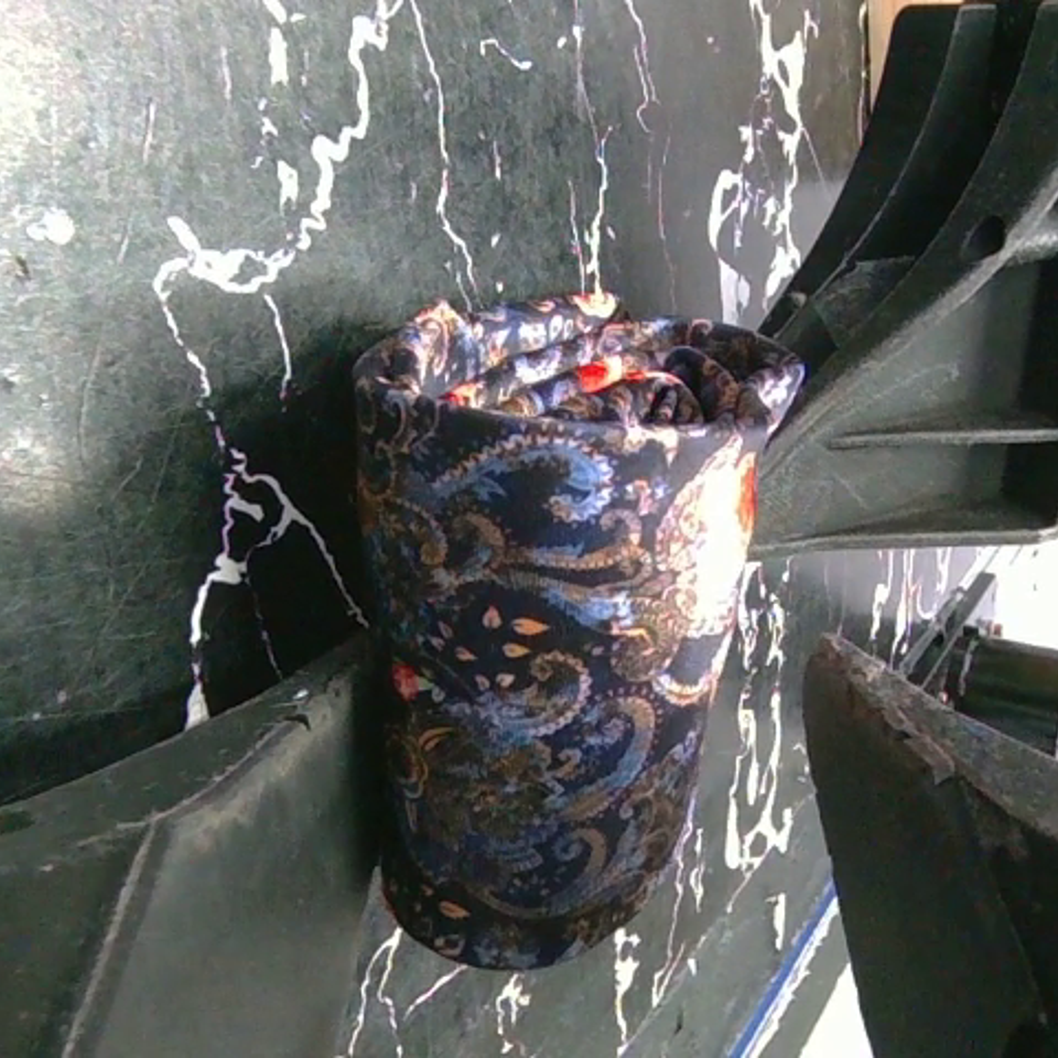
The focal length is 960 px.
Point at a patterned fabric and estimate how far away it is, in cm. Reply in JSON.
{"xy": [543, 585], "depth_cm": 10.5}
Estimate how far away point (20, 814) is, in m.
0.077
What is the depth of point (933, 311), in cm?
16.5
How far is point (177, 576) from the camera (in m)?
0.118
